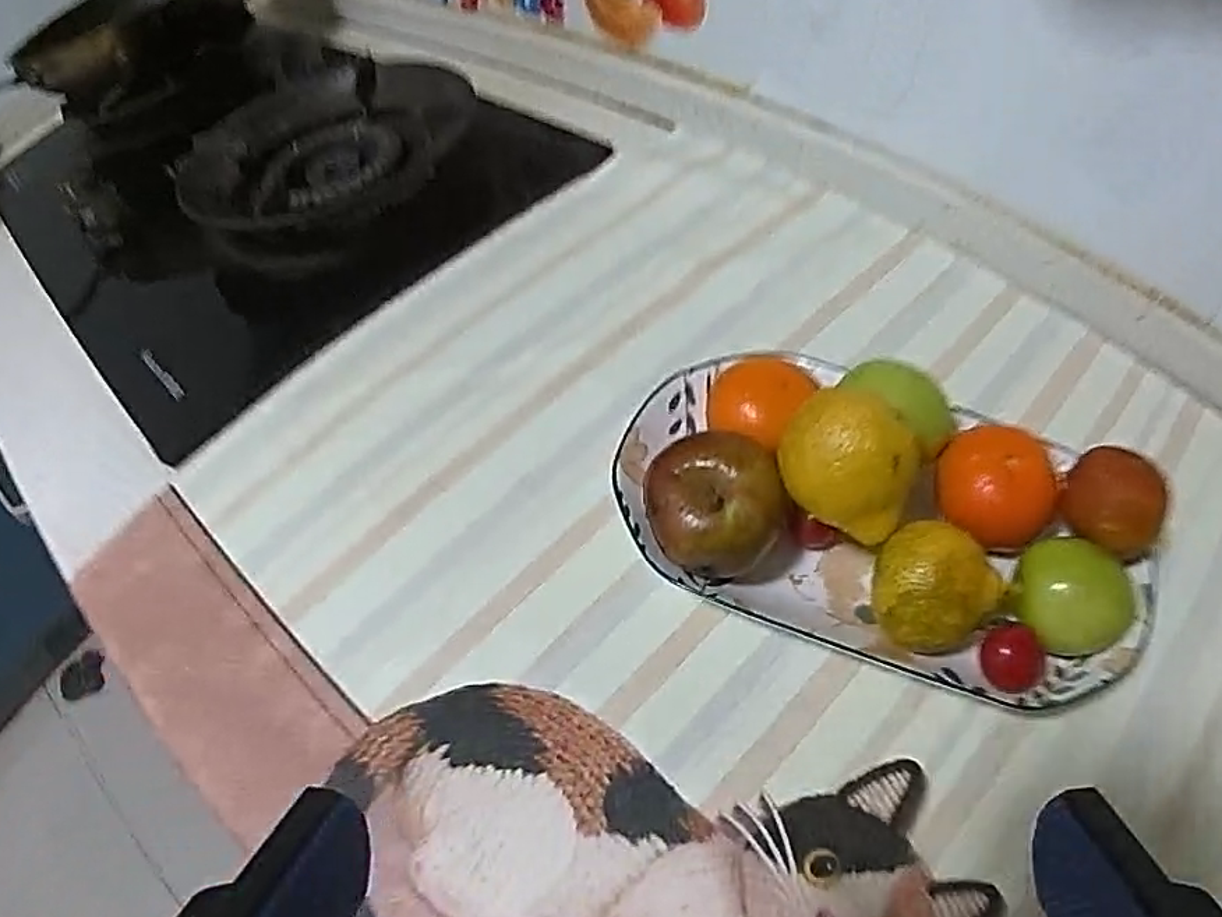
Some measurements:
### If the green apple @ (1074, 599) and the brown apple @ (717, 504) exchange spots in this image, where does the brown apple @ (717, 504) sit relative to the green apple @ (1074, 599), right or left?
Right.

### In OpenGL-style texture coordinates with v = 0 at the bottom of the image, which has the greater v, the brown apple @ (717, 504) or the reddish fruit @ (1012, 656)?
The brown apple.

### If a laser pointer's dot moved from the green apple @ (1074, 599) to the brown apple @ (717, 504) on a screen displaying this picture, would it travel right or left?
Left.

